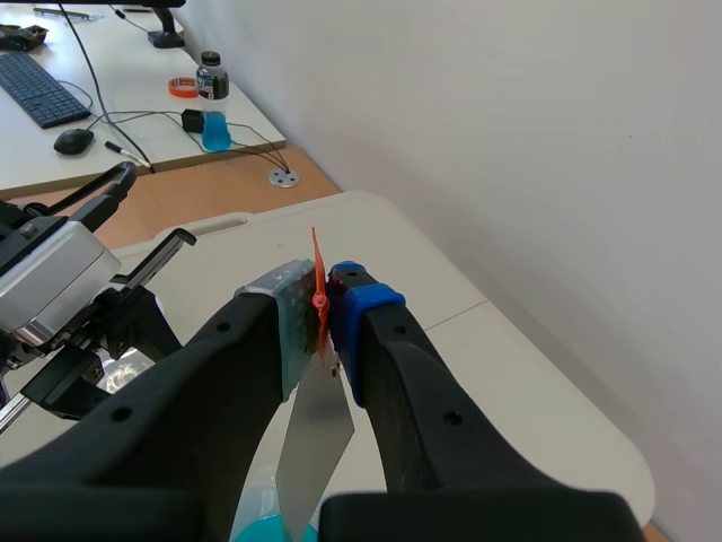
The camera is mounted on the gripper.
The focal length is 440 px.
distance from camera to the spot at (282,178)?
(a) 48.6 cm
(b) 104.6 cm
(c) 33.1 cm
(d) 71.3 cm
b
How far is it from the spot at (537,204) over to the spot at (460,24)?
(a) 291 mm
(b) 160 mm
a
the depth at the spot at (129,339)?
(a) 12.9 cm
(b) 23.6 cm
b
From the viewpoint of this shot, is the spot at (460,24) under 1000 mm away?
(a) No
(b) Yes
b
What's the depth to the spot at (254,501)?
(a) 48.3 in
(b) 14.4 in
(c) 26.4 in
b
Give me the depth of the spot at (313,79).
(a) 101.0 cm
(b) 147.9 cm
a
